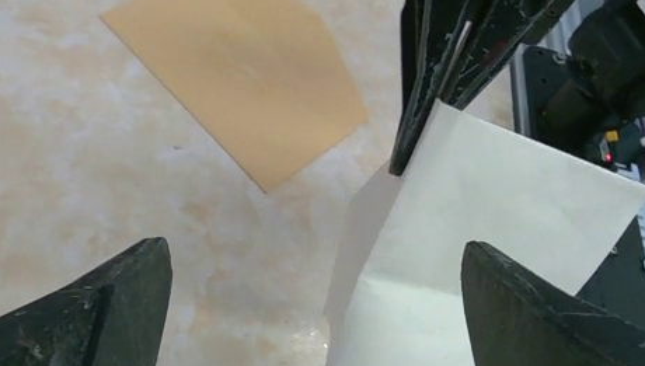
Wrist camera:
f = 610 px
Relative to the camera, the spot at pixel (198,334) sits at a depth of 0.41 m.
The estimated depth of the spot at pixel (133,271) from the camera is 0.12 m.
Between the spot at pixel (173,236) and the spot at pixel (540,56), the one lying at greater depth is the spot at pixel (540,56).
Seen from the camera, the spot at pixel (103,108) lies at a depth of 0.48 m.
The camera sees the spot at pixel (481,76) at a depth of 0.22 m.
